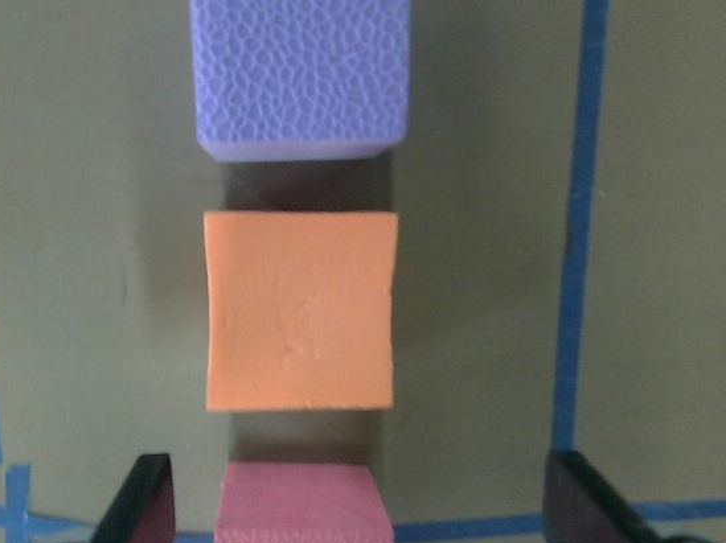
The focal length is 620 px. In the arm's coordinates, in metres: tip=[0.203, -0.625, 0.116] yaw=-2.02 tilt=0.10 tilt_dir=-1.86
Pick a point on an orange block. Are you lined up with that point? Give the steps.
Orange block: at (298, 280)
Where the gripper would land: (339, 411)
Gap right in the image: about -0.012 m
Gap up in the image: about 0.043 m
Image right, in the arm's axes = (cos(yaw), sin(yaw)) = (cos(-2.02), sin(-2.02)) = (-0.434, -0.901)
Image up, in the arm's axes = (-sin(yaw), cos(yaw)) = (0.901, -0.434)
Move = gap right * image right + gap up * image up = -0.012 * (-0.434, -0.901) + 0.043 * (0.901, -0.434) = (0.044, -0.008) m
Goal = tip + move = (0.203, -0.625) + (0.044, -0.008) = (0.247, -0.633) m
Length of the move = sqrt(0.044^2 + (-0.008)^2) = 0.045 m
Lined up (within 0.02 m)? 0.045 >= 0.02, so no
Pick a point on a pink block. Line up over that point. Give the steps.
Pink block: at (304, 534)
Where the gripper would land: (339, 411)
Gap right in the image: about -0.012 m
Gap up in the image: about -0.041 m
Image right, in the arm's axes = (cos(yaw), sin(yaw)) = (cos(-2.02), sin(-2.02)) = (-0.434, -0.901)
Image up, in the arm's axes = (-sin(yaw), cos(yaw)) = (0.901, -0.434)
Move = gap right * image right + gap up * image up = -0.012 * (-0.434, -0.901) + (-0.041) * (0.901, -0.434) = (-0.032, 0.029) m
Goal = tip + move = (0.203, -0.625) + (-0.032, 0.029) = (0.171, -0.596) m
Length of the move = sqrt((-0.032)^2 + 0.029^2) = 0.043 m
Lined up already (within 0.02 m)? 0.043 >= 0.02, so no
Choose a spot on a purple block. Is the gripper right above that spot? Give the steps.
Purple block: at (300, 79)
Where the gripper would land: (339, 411)
Gap right in the image: about -0.010 m
Gap up in the image: about 0.099 m
Image right, in the arm's axes = (cos(yaw), sin(yaw)) = (cos(-2.02), sin(-2.02)) = (-0.434, -0.901)
Image up, in the arm's axes = (-sin(yaw), cos(yaw)) = (0.901, -0.434)
Move = gap right * image right + gap up * image up = -0.010 * (-0.434, -0.901) + 0.099 * (0.901, -0.434) = (0.094, -0.034) m
Goal = tip + move = (0.203, -0.625) + (0.094, -0.034) = (0.297, -0.659) m
Length of the move = sqrt(0.094^2 + (-0.034)^2) = 0.100 m
Lined up (within 0.02 m)? 0.100 >= 0.02, so no
